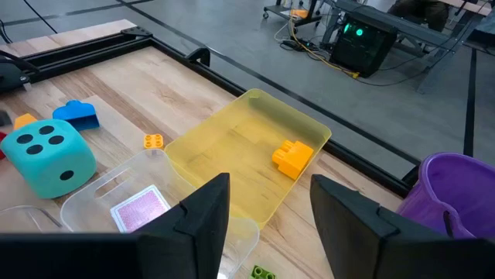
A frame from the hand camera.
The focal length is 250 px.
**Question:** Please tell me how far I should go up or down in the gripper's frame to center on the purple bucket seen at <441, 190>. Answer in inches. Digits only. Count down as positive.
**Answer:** 6.4

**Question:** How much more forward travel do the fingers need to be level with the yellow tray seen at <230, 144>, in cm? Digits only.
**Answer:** 36.3

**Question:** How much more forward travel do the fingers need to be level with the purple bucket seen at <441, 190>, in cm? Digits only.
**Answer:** 25.7

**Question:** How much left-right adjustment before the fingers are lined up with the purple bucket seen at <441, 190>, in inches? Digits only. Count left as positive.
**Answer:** -12.0

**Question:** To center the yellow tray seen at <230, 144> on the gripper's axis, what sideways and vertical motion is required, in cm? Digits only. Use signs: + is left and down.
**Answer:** [4.5, 12.5]

